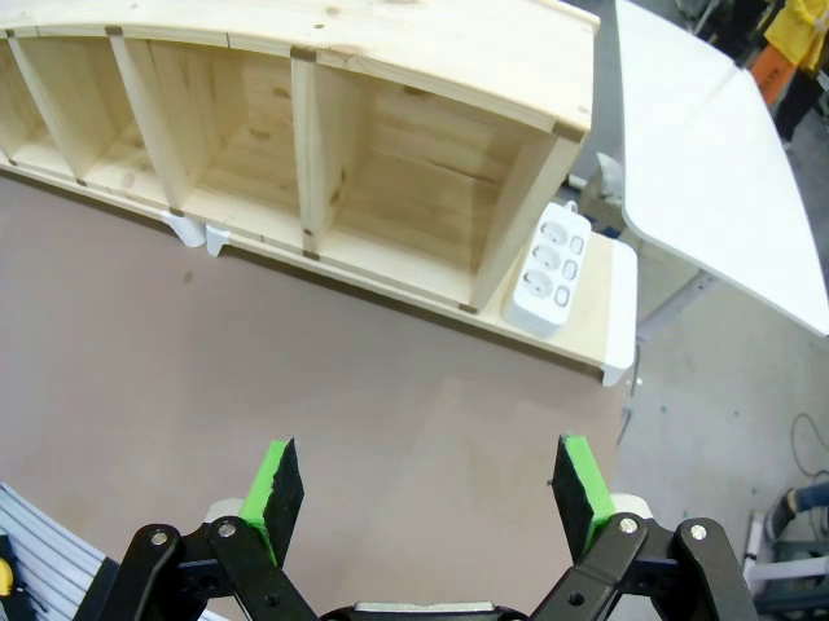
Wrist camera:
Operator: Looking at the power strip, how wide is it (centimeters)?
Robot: Approx. 6.7 cm
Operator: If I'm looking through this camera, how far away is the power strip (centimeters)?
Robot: Approx. 54.1 cm
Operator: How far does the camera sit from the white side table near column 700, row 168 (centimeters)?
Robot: Approx. 86.8 cm
